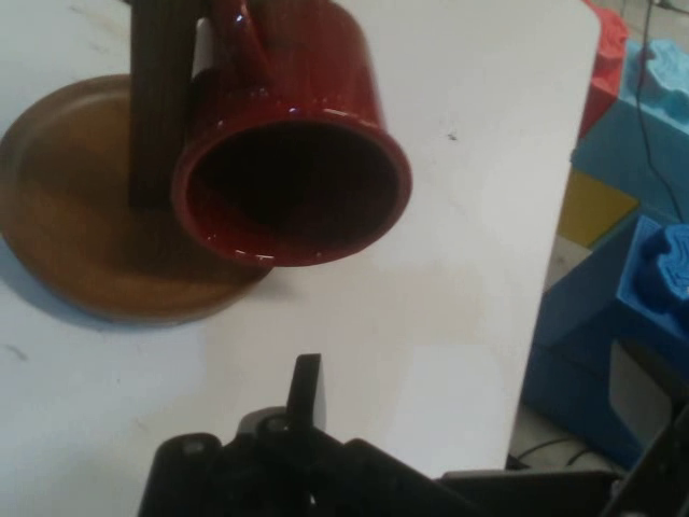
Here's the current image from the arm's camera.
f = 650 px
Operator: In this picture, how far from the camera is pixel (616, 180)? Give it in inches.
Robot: 41.8 in
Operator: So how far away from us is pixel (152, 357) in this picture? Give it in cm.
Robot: 30.5 cm
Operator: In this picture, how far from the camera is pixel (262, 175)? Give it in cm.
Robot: 33.7 cm
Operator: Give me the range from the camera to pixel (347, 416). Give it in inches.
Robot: 12.6 in
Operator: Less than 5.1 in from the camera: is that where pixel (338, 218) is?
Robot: no
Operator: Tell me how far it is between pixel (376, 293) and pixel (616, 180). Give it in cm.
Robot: 83.0 cm
